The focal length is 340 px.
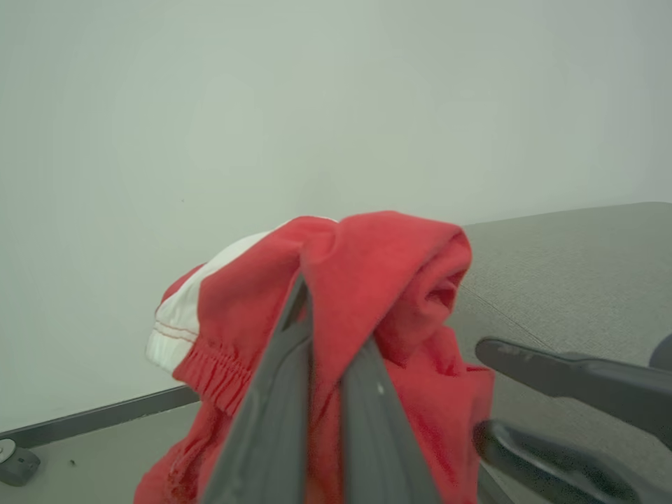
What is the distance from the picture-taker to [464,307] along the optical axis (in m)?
0.51

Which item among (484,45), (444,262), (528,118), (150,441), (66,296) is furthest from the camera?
(528,118)

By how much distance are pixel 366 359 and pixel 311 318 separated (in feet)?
0.06

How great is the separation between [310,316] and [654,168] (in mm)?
1477

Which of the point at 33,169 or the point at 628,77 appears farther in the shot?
the point at 628,77

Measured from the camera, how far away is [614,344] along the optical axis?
1.315 feet

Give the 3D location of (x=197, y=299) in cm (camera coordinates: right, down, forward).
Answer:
(-5.0, 1.7, 11.9)

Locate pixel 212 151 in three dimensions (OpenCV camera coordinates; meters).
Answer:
(-0.186, -0.152, 0.506)

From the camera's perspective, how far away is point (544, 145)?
0.82m

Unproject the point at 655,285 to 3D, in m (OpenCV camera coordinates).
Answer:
(0.483, 0.050, 0.508)

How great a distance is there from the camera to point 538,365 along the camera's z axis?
0.12m

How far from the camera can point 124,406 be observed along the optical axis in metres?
0.59

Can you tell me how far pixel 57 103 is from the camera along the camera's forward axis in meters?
0.40

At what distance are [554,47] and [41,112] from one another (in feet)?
3.02

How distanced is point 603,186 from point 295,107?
96.9 cm

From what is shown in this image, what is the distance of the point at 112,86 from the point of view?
1.375 feet

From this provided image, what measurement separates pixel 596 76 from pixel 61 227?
1134 millimetres

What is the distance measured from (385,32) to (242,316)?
0.59 metres

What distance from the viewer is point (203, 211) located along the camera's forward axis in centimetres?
53.3

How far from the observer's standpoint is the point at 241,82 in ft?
1.60

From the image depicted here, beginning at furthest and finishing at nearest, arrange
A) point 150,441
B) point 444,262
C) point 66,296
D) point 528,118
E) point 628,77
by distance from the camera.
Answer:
point 628,77 → point 528,118 → point 150,441 → point 66,296 → point 444,262

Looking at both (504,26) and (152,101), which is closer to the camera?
(152,101)
